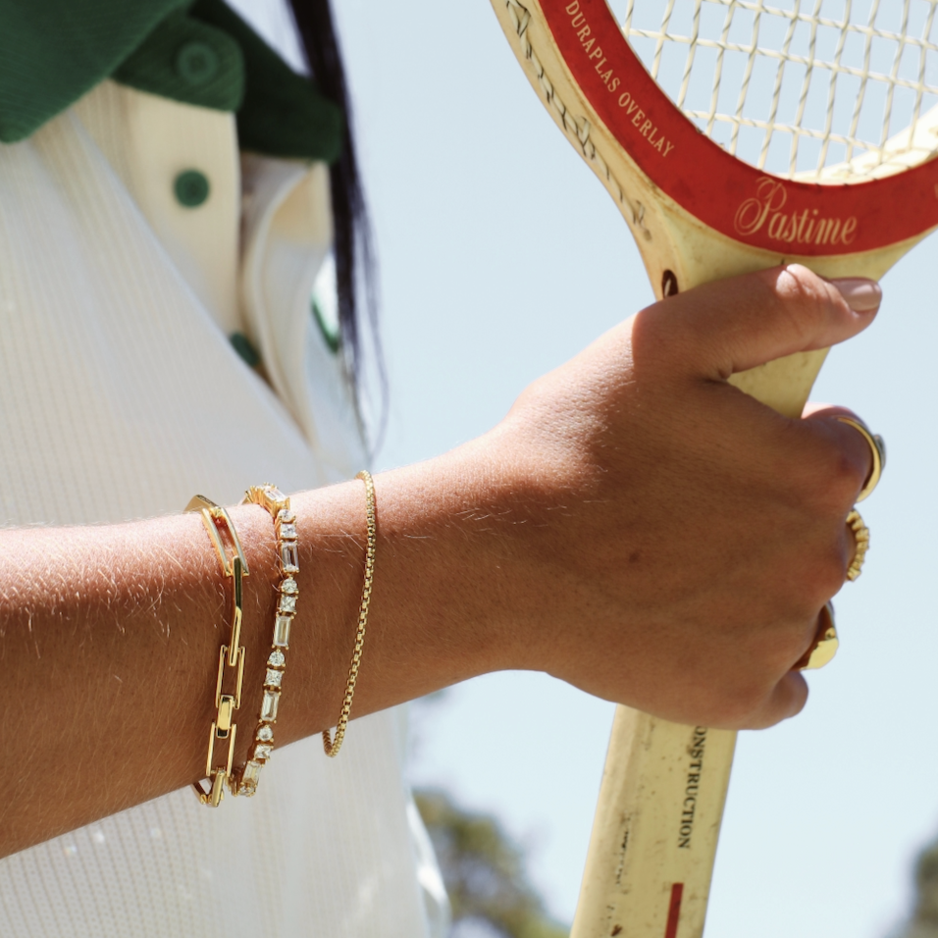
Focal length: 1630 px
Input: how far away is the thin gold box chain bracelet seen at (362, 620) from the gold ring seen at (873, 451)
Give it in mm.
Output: ~121 mm
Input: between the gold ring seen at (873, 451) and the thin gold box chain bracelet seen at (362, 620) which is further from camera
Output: the gold ring
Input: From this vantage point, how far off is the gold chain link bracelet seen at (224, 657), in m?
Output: ~0.287 m
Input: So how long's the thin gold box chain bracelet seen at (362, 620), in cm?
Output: ~5.3 cm
